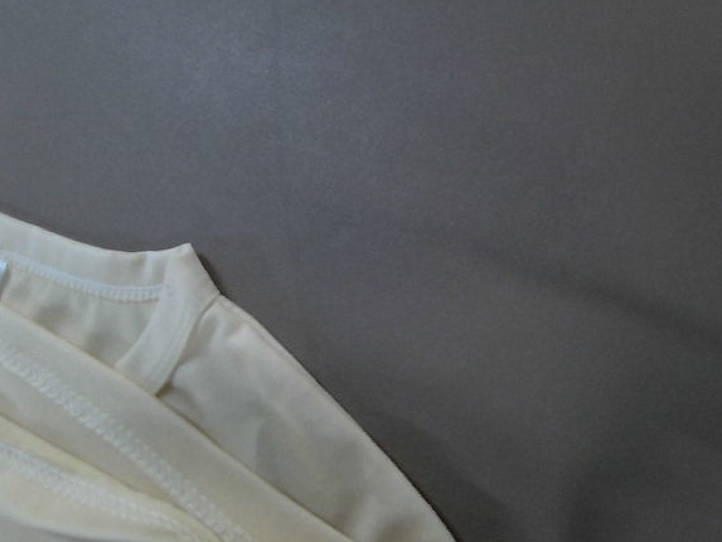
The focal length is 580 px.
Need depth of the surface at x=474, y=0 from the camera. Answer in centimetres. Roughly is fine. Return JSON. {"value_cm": 18}
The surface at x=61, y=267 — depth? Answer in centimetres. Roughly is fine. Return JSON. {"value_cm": 20}
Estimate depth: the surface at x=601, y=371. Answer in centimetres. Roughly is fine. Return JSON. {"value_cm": 15}
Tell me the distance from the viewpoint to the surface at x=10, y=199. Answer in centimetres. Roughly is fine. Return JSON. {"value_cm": 21}
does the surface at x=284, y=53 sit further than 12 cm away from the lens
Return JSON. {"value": true}
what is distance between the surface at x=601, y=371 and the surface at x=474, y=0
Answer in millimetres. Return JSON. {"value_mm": 114}
